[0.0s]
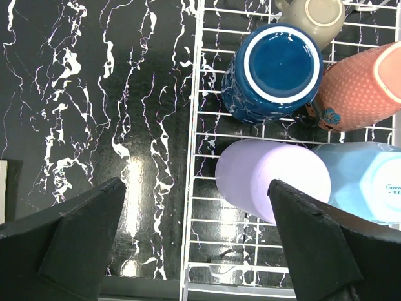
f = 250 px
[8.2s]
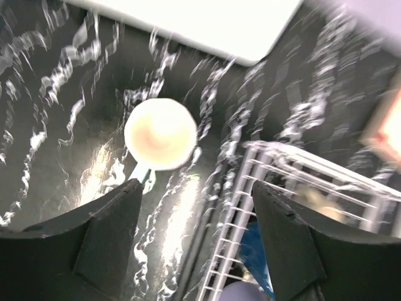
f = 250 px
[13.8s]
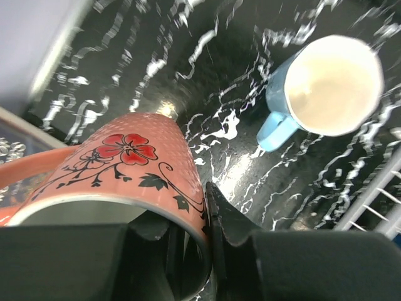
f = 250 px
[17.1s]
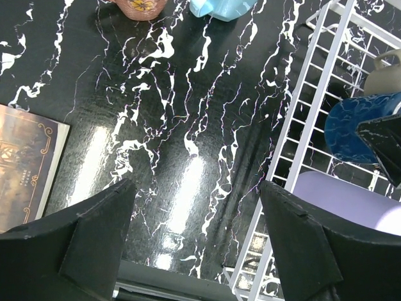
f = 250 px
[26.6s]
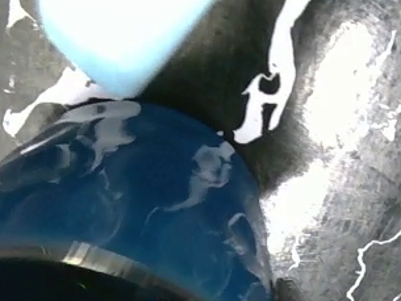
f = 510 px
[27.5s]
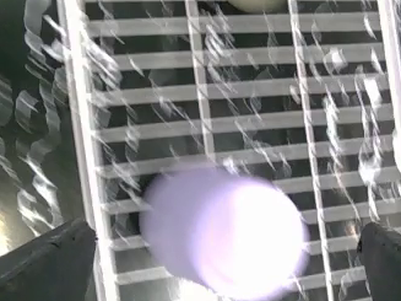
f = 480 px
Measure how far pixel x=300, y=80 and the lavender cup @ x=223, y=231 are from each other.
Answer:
About 23.8 cm.
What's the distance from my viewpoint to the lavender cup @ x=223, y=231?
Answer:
About 23.4 cm.
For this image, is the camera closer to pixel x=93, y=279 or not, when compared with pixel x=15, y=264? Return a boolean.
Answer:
False
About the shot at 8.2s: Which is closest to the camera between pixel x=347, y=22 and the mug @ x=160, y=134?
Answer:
The mug @ x=160, y=134.
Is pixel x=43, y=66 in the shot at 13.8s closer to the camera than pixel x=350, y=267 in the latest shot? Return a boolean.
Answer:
True
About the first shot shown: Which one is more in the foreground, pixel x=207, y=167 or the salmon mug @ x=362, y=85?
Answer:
The salmon mug @ x=362, y=85.
